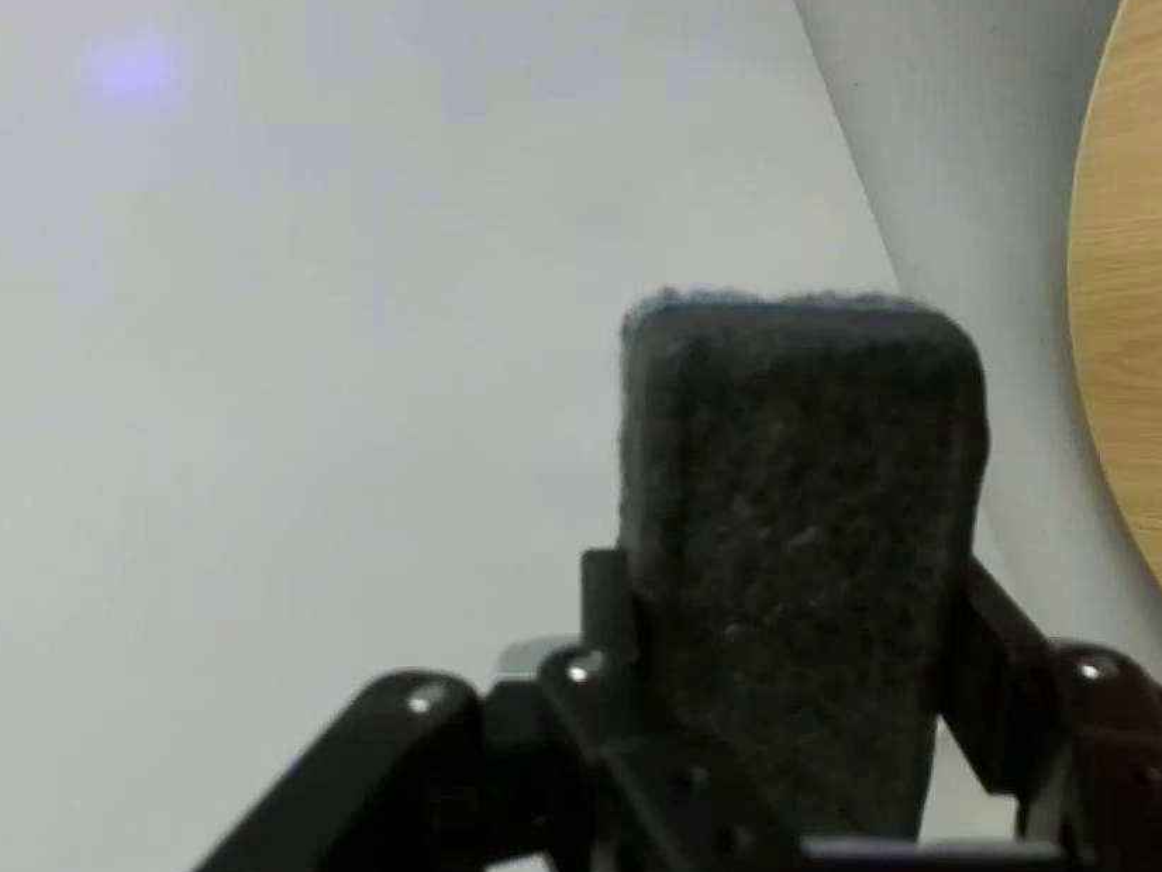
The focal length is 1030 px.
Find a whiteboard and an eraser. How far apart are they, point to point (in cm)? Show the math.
Whiteboard: pixel (97, 452), depth ≈ 38.1 cm
Eraser: pixel (802, 482), depth ≈ 14.1 cm
Difference in the image plane ≈ 21.0 cm
Depth difference = 38.1 - 14.1 = 24.0 cm
Distance = sqrt(difference in the image plane^2 + depth difference^2) = sqrt(21.0^2 + 24.0^2) = 31.9 cm
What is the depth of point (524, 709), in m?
0.124
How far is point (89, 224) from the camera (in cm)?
38.4
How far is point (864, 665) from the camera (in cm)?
14.9
